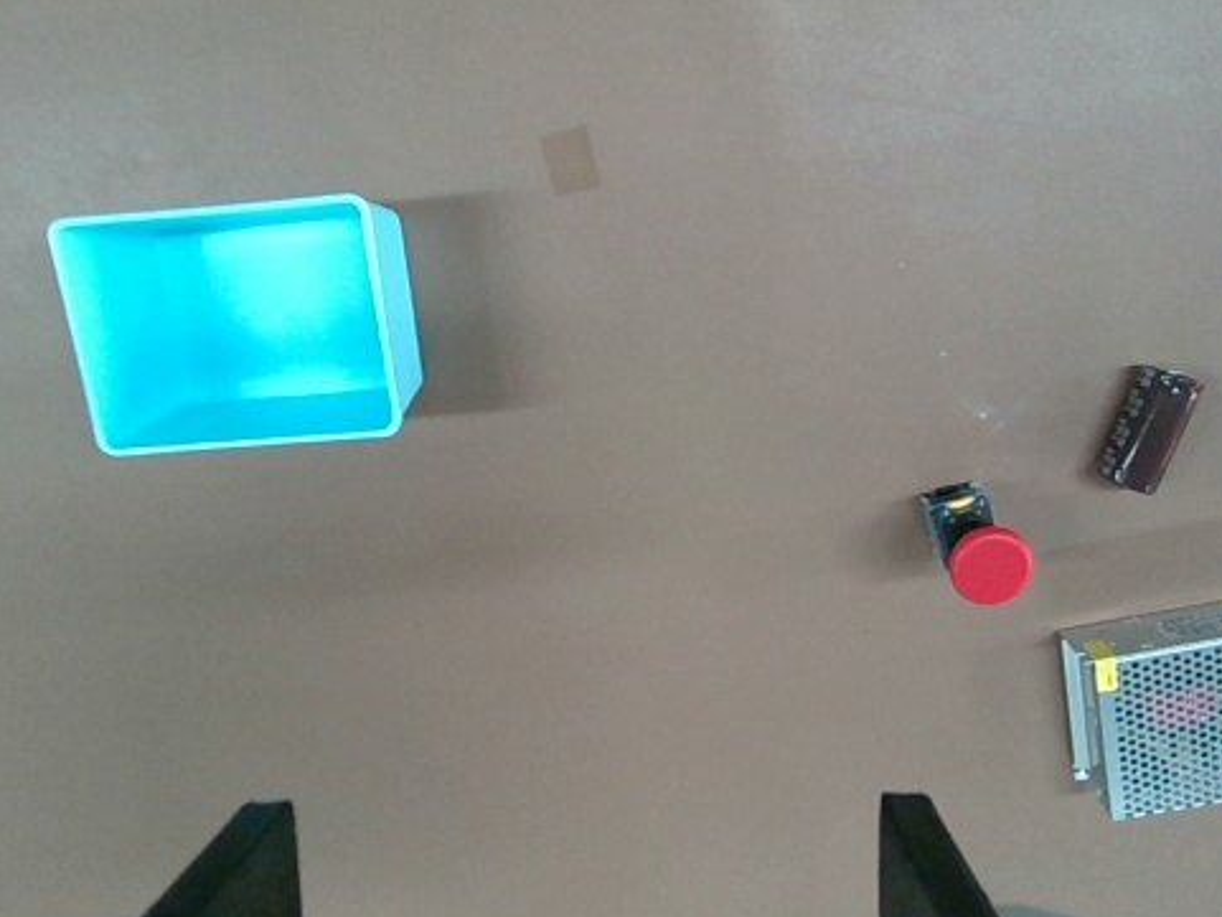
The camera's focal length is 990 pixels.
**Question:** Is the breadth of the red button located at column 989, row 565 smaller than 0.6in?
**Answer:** No

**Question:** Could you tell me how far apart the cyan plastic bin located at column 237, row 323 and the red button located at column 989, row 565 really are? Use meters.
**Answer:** About 0.391m, straight-line.

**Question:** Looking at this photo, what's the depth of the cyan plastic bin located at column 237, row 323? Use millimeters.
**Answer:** Approximately 506mm.

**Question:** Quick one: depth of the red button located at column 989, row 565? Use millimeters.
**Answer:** Roughly 453mm.

